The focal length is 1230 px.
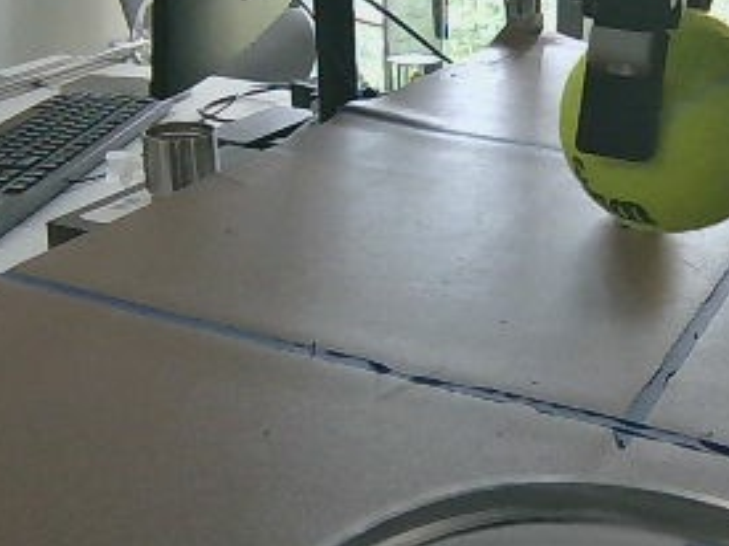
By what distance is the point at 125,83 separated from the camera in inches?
62.13

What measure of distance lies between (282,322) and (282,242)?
123 mm

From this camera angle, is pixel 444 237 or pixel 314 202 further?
pixel 314 202

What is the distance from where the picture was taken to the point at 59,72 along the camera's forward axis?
1667 millimetres

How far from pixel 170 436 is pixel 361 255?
0.236m

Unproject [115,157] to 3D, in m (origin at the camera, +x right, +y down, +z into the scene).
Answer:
(-0.243, -0.114, 1.241)

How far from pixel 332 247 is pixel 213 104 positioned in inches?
29.18

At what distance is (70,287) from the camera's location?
2.481ft

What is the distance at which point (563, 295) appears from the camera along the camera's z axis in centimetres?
72.7

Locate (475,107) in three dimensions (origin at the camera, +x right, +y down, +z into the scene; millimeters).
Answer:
(102, -152, 1120)

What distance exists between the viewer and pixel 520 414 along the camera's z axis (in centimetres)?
59.8

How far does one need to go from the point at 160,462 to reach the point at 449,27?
37.28 inches

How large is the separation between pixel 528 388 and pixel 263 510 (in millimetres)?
161

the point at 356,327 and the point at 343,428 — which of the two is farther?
the point at 356,327

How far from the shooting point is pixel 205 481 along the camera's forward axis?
0.553 meters

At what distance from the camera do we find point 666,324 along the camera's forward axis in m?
0.688

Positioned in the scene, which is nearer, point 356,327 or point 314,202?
point 356,327

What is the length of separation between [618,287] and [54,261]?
0.352 meters

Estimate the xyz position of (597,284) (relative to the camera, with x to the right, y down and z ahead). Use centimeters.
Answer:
(14.2, 0.7, 74.2)

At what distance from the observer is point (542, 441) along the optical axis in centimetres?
57.4

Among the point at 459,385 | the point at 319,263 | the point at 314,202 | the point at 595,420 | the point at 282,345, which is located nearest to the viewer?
the point at 595,420

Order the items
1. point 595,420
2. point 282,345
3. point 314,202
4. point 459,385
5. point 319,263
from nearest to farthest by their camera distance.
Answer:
point 595,420 < point 459,385 < point 282,345 < point 319,263 < point 314,202

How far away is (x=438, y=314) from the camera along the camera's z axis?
0.708 meters
